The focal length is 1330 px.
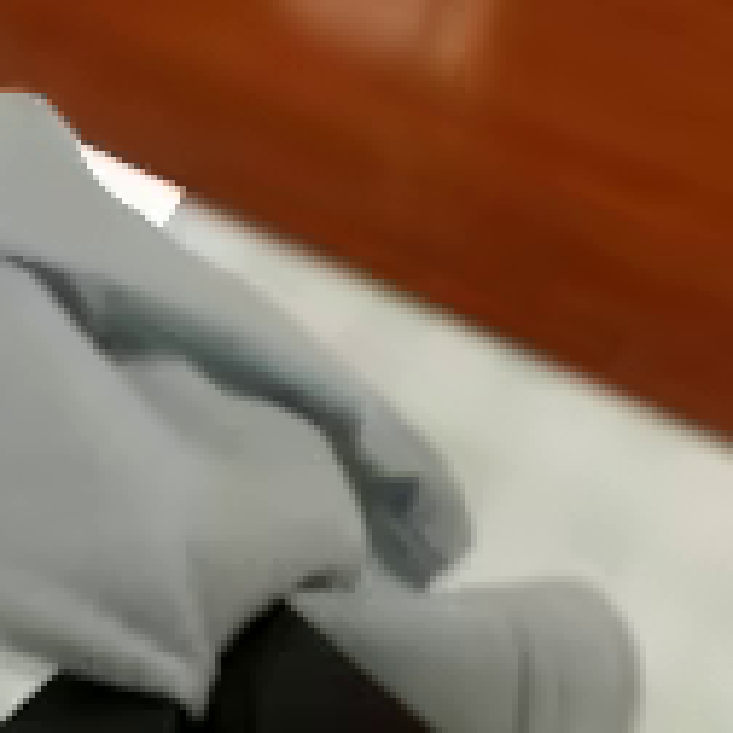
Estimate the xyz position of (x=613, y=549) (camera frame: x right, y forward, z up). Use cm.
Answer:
(12.5, 70.7, -9.4)

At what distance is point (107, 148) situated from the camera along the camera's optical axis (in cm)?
79.7

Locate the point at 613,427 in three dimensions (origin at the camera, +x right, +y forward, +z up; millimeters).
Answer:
(131, 736, -33)

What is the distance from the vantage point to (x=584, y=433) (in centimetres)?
73.6

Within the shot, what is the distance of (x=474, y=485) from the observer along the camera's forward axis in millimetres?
716

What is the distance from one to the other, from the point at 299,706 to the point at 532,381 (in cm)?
60.6

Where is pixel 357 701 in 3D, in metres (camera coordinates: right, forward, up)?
(-0.001, 0.153, -0.038)

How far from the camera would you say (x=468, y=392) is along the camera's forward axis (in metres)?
0.744

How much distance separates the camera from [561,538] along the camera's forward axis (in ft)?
2.322

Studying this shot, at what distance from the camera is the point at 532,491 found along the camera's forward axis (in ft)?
2.359

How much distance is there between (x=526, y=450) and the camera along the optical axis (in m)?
0.729

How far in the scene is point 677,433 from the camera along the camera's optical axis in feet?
2.414

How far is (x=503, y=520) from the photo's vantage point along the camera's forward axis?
2.330 ft
